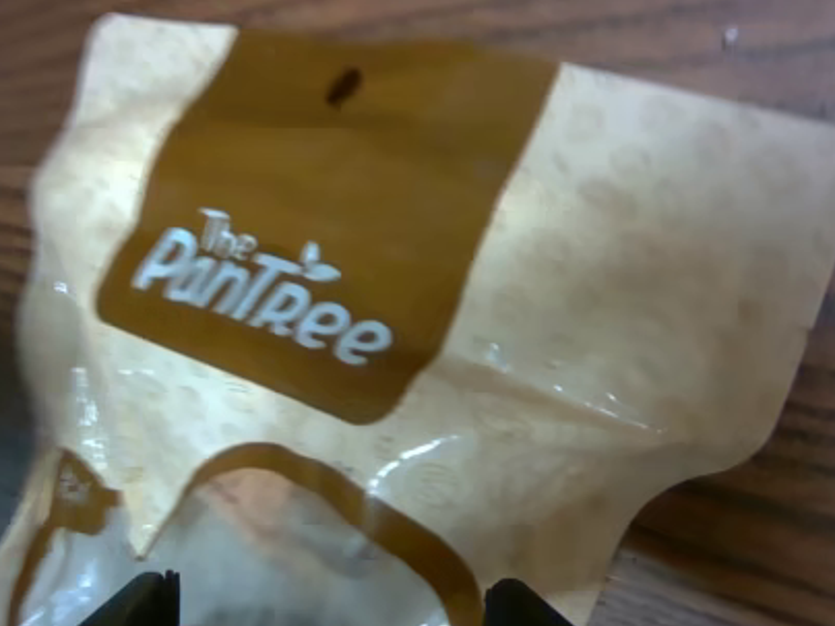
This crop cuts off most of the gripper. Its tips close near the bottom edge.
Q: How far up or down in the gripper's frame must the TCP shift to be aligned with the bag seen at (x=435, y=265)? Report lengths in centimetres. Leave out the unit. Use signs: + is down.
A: -4.1
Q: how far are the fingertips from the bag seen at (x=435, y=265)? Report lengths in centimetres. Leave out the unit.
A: 5.5
